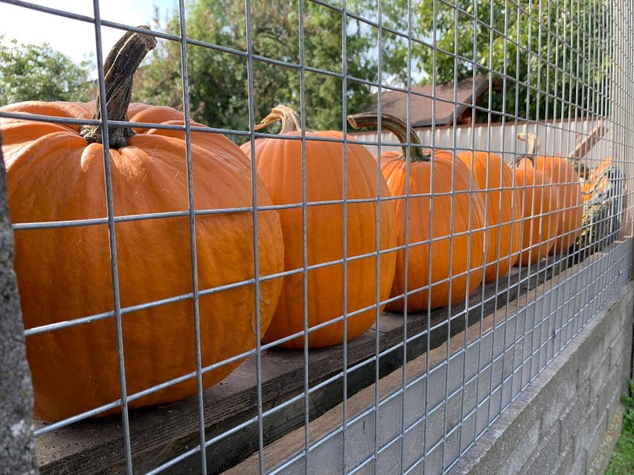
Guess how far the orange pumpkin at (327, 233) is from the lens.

About 825 mm

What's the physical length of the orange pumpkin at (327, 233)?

About 302 mm

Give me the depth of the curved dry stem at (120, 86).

About 652 mm

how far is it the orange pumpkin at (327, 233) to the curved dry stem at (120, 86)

About 307 mm

